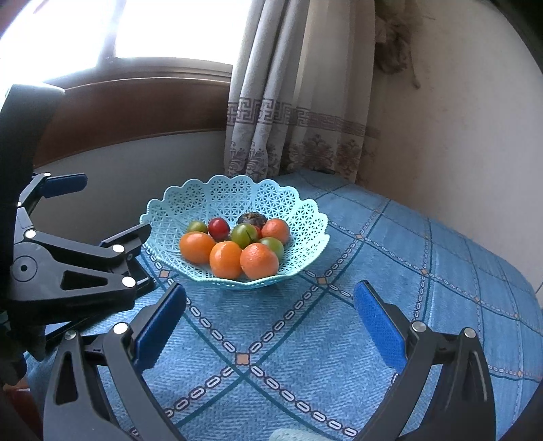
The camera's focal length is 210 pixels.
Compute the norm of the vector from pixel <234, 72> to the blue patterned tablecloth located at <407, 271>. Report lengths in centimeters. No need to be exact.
It's about 46 centimeters.
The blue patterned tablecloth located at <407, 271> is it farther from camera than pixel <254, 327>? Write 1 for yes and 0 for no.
1
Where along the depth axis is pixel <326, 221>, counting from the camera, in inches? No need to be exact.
Maybe 10 inches.
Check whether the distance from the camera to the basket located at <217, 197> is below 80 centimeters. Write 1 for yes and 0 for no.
1
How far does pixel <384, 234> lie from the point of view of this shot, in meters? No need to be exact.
0.34 meters from the camera.
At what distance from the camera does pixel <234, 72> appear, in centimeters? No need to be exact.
About 33 centimeters from the camera.
